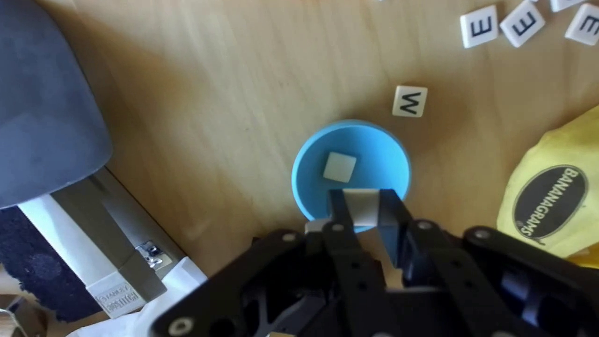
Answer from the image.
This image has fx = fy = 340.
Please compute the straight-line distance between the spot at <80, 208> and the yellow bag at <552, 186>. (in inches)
11.3 in.
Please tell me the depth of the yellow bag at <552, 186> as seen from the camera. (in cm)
20.7 cm.
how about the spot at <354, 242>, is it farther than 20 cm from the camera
No.
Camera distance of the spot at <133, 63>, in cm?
20.7 cm.
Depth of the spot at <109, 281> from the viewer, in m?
0.215 m.
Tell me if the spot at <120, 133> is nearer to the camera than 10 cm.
No.
